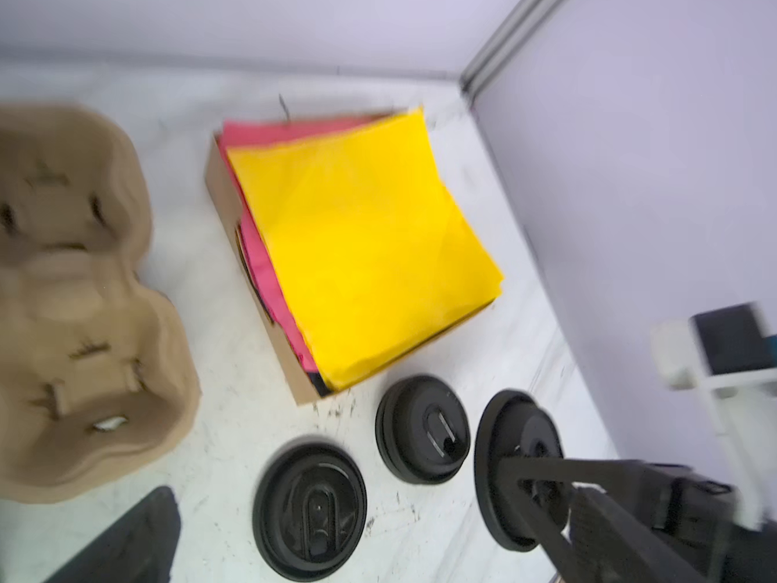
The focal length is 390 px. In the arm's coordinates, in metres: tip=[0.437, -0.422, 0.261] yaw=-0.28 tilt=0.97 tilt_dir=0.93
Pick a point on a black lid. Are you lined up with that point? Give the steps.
Black lid: at (491, 479)
Spot straight below the gripper: (224, 491)
Error right in the image ≈ 0.130 m
Error up in the image ≈ 0.006 m
Image right, in the arm's axes = (cos(yaw), sin(yaw)) = (cos(-0.28), sin(-0.28)) = (0.961, -0.276)
Image up, in the arm's axes = (-sin(yaw), cos(yaw)) = (0.276, 0.961)
Move = error right * image right + error up * image up = 0.130 * (0.961, -0.276) + 0.006 * (0.276, 0.961) = (0.127, -0.030) m
Goal = tip + move = (0.437, -0.422) + (0.127, -0.030) = (0.564, -0.452) m
Length of the move = sqrt(0.127^2 + (-0.030)^2) = 0.130 m
Lined up (within 0.02 m)? 0.130 >= 0.02, so no
